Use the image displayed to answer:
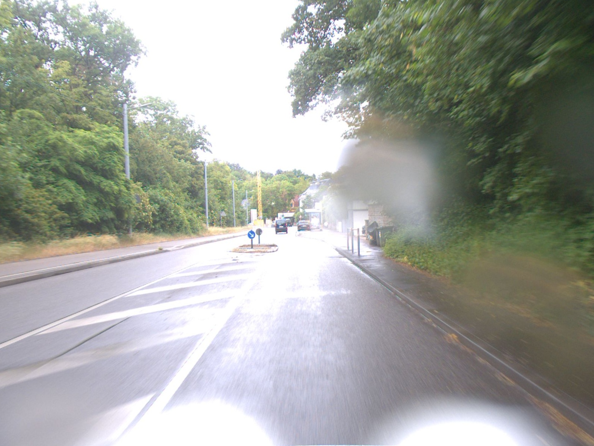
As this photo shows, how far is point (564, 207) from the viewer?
1029cm

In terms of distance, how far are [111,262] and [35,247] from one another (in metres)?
4.18

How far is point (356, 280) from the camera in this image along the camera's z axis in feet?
52.3

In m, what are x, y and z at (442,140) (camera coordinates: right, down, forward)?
(3.98, -2.15, 16.51)

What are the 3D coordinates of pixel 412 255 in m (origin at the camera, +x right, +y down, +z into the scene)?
(3.48, 0.92, 18.28)

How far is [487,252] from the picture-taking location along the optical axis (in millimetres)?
12810

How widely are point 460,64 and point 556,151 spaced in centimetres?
215

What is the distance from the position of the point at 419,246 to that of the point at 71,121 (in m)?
36.6

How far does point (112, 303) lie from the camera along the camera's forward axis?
450 inches

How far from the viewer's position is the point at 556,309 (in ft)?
27.2

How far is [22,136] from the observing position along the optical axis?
3083cm

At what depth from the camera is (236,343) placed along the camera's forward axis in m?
7.77

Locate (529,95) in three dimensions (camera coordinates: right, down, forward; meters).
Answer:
(3.69, -1.93, 9.50)

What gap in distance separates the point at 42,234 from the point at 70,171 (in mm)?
6236

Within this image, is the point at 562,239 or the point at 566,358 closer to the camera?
the point at 566,358

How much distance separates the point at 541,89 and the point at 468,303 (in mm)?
3540

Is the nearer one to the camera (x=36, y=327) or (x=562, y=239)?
(x=36, y=327)

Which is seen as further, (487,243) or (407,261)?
(407,261)

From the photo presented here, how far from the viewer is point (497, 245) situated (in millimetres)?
12091

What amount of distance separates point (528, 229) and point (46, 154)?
2722cm

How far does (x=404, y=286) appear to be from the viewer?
13.3 m

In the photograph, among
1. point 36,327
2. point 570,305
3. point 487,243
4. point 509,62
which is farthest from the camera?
point 487,243

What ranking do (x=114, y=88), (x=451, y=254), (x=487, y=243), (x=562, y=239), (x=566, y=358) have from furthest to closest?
(x=114, y=88)
(x=451, y=254)
(x=487, y=243)
(x=562, y=239)
(x=566, y=358)
